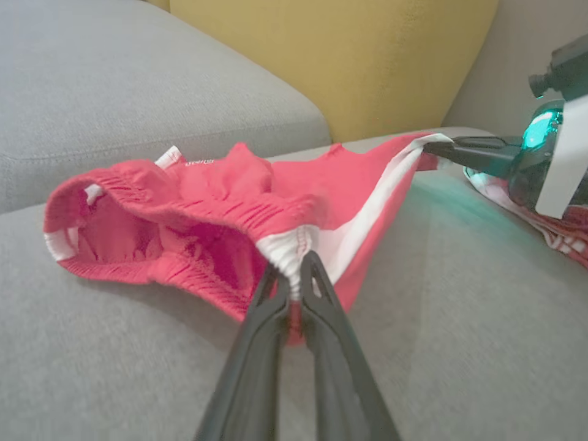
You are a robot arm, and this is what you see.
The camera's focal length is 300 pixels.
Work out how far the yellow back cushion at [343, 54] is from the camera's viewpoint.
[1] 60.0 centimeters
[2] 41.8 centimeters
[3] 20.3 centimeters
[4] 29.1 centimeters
[1]
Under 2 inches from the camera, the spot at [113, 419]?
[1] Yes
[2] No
[2]
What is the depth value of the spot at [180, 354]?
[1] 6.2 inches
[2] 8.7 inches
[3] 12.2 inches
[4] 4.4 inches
[1]
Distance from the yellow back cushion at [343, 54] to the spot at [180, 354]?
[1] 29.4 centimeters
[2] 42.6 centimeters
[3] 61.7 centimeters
[3]
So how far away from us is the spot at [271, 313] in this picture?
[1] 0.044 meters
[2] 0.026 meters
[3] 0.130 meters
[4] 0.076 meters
[4]
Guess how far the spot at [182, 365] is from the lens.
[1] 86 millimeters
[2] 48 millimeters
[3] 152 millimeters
[3]
